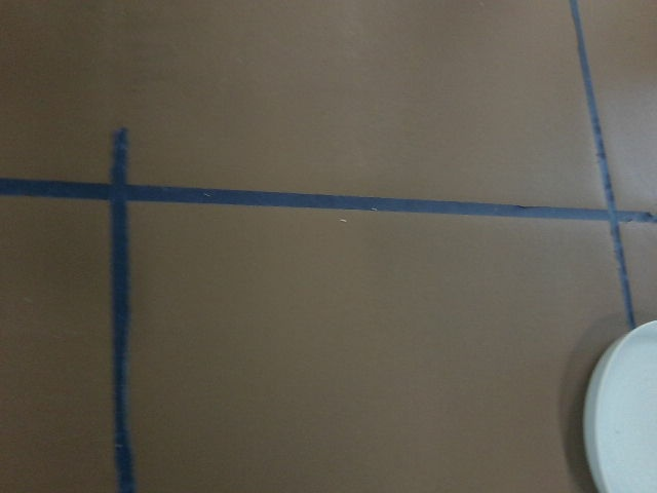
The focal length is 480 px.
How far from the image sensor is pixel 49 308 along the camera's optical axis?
0.864 ft

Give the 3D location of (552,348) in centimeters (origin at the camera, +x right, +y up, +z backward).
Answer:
(17.7, -7.8, -37.7)

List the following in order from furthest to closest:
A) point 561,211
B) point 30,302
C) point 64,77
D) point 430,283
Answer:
point 561,211
point 430,283
point 64,77
point 30,302

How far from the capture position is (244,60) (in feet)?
1.078

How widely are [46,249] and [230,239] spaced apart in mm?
103

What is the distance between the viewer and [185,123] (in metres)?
0.307

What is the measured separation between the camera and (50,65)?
28.5 centimetres

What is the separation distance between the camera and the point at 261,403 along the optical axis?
29.4 centimetres

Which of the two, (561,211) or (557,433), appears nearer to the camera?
(557,433)

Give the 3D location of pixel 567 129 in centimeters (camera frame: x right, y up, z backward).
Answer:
(21.1, 10.6, -42.4)

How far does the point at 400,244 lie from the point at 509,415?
150mm

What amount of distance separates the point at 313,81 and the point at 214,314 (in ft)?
0.587

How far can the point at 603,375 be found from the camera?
0.363 metres

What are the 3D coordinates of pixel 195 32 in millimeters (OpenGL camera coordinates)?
(-89, 145, -319)

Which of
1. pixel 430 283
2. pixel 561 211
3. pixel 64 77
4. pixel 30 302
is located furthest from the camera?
pixel 561 211

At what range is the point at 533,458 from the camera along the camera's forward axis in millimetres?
353

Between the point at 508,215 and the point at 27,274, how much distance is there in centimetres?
33.7

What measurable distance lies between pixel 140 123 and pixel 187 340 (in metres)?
0.137

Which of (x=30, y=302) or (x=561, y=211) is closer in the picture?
(x=30, y=302)

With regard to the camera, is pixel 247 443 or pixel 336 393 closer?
pixel 247 443

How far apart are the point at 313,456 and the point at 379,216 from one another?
167 millimetres

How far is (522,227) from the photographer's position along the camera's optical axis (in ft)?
1.271

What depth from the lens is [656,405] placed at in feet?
1.302
